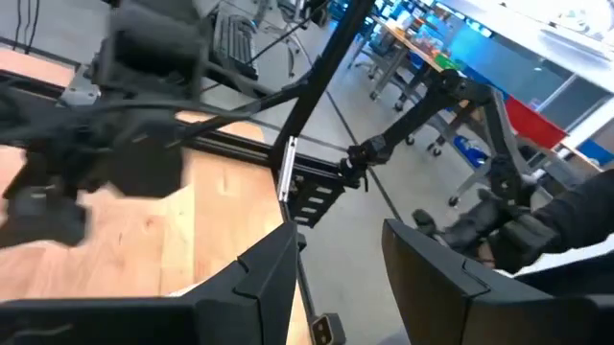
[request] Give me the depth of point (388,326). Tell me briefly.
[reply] The estimated depth of point (388,326) from the camera is 5.7 ft.
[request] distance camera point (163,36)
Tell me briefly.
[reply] Point (163,36) appears at a camera distance of 0.8 ft.
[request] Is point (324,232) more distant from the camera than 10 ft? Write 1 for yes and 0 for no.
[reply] 0
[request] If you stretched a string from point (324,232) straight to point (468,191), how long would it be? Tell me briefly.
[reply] The estimated distance from point (468,191) to point (324,232) is 8.0 ft.
